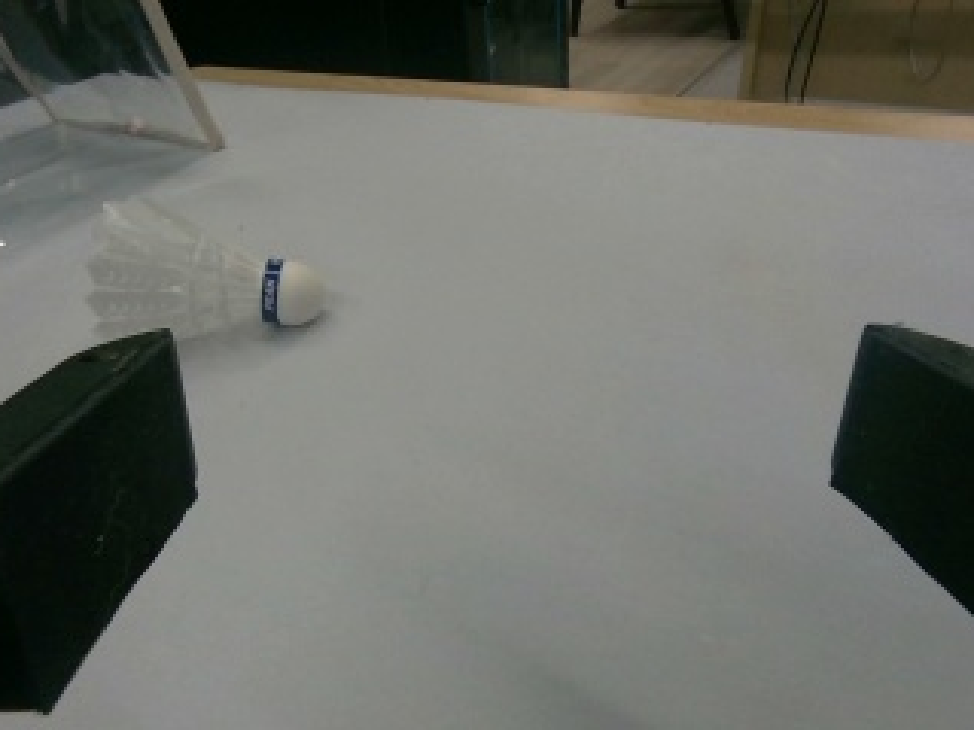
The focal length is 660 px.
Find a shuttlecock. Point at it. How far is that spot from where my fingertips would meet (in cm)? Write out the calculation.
Where the fingertips would meet: at (516, 403), depth ≈ 11.2 cm
Shuttlecock: at (199, 290), depth ≈ 25.9 cm
Forward = object depth - fingertip depth = 25.9 - 11.2 = 14.7 cm
Right of the fingertips ≈ -11.3 cm
Down from the fingertips ≈ -3.6 cm
Distance = sqrt(forward^2 + right^2 + down^2) = sqrt(14.7^2 + (-11.3)^2 + (-3.6)^2) = 18.9 cm
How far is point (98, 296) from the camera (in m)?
0.264
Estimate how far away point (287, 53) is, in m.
1.566
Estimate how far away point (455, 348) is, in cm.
24.4
